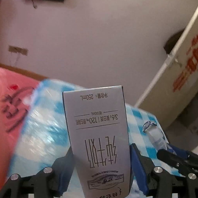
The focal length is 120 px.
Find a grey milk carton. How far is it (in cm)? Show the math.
Pixel: (97, 137)
Edges: (72, 151), (129, 144)
Size in the image = √((129 - 72)² + (151 - 144)²) = 57 px
Physical size ≈ 5.1 cm
Distance = focal length · physical size / size in the image = 120 · 5.1 / 57 = 10.7 cm
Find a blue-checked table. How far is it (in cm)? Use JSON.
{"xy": [42, 137], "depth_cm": 26.6}
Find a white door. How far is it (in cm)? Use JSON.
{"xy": [183, 71], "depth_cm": 108.3}
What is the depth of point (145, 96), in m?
1.226
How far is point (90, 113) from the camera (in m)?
0.098
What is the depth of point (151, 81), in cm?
151.8
